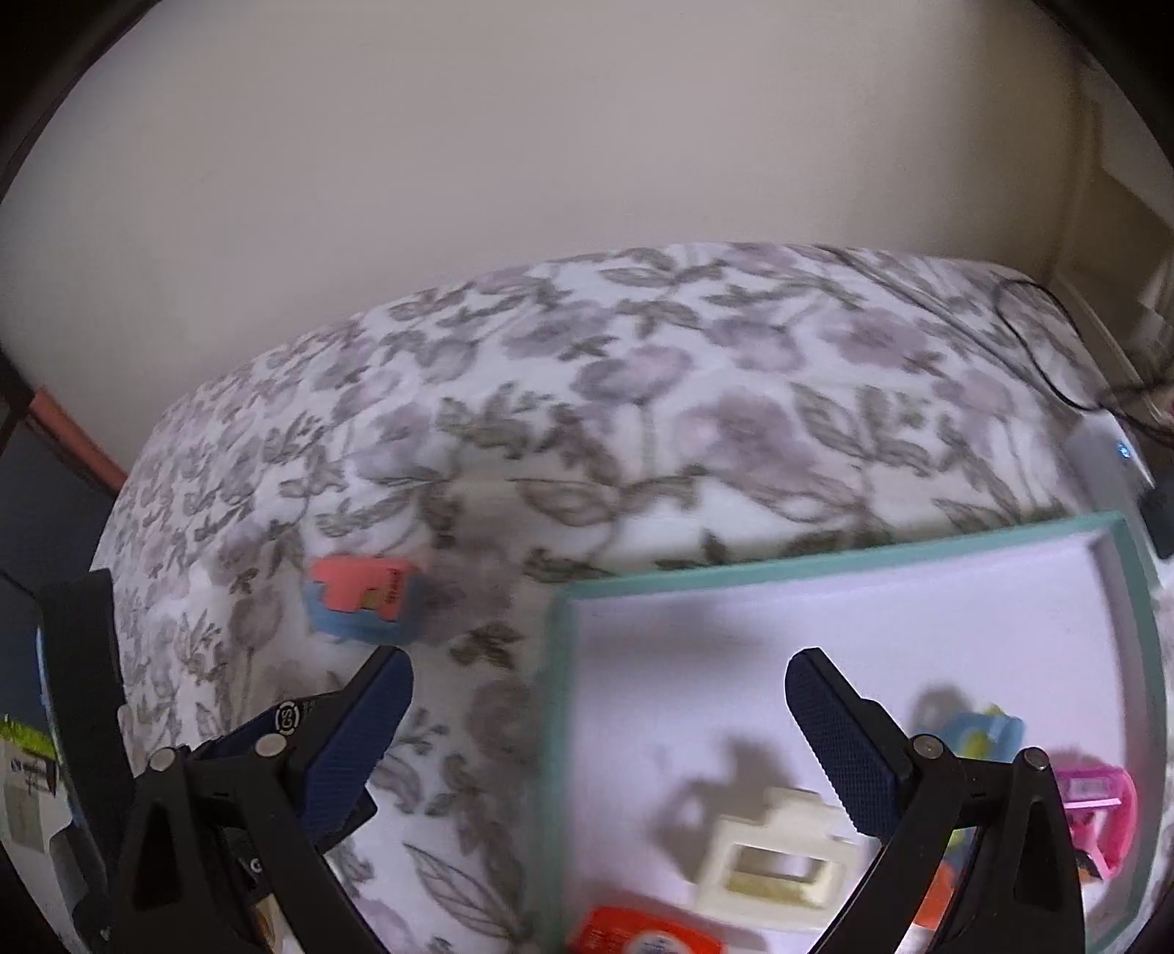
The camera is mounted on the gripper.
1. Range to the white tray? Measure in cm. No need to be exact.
approximately 16cm
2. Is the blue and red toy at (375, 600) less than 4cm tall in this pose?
yes
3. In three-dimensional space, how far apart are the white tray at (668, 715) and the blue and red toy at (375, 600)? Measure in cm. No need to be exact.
approximately 14cm
